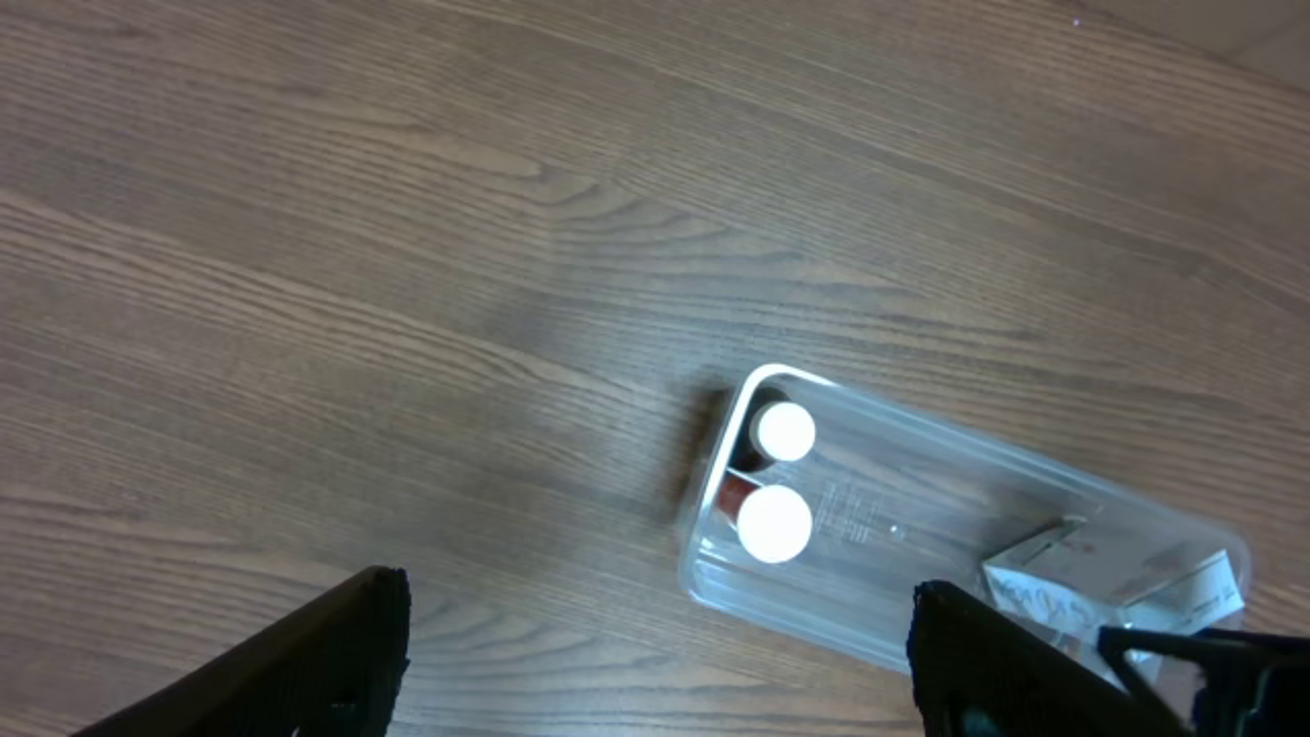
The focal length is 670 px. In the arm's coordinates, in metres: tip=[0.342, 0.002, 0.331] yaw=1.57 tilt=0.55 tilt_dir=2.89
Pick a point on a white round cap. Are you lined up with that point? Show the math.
White round cap: at (774, 521)
Where the gripper would land: (578, 459)
Error right in the image ≈ 0.084 m
Error up in the image ≈ -0.018 m
Image right, in the arm's axes = (cos(yaw), sin(yaw)) = (cos(1.57), sin(1.57)) = (0.001, 1.000)
Image up, in the arm's axes = (-sin(yaw), cos(yaw)) = (-1.000, 0.001)
Move = error right × image right + error up × image up = 0.084 × (0.001, 1.000) + (-0.018) × (-1.000, 0.001) = (0.018, 0.084) m
Target = tip + move = (0.342, 0.002) + (0.018, 0.084) = (0.360, 0.086) m
Distance to move = √(0.018² + 0.084²) = 0.086 m
Lined up (within 0.02 m)? 0.086 ≥ 0.02, so no
